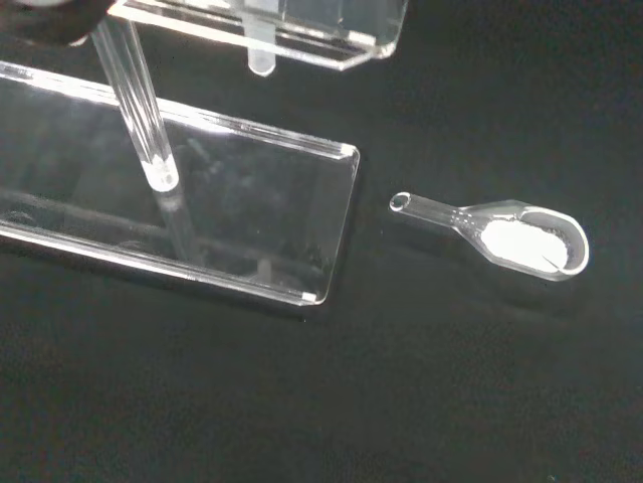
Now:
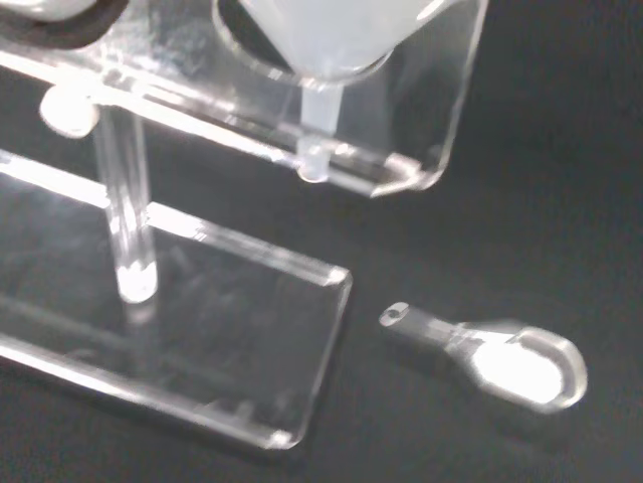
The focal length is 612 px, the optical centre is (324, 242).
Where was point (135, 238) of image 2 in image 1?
[150, 134]
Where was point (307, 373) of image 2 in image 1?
[327, 241]
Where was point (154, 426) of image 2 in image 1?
[196, 297]
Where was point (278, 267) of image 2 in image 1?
[291, 147]
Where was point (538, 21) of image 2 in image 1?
out of view
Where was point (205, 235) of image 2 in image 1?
[217, 125]
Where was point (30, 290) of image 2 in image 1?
[68, 190]
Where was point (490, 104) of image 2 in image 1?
out of view
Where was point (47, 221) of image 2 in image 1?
[72, 125]
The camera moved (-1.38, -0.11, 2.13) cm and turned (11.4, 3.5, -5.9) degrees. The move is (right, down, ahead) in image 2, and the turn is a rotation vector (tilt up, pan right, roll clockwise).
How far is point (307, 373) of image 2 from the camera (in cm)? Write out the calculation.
Match in image 1: (327, 241)
Lens distortion: small
Without the rotation = (327, 241) rotated by (-11.4, -3.5, 5.9) degrees = (283, 363)
Disparity in x = 283 - 307 = -24 px
Pixels from centre = 283 - 324 = -41 px
Depth = (focal length * move right - pixels from centre * move ahead) / disparity = (612 * (-1.38) - (-41) * 2.13) / (-24) = (-844.56 - (-87.33)) / (-24) = -757.23 / (-24) = 31.6 cm
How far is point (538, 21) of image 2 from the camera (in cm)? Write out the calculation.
Match in image 1: out of view, so can't triangulate
Depth: about 52.1 cm
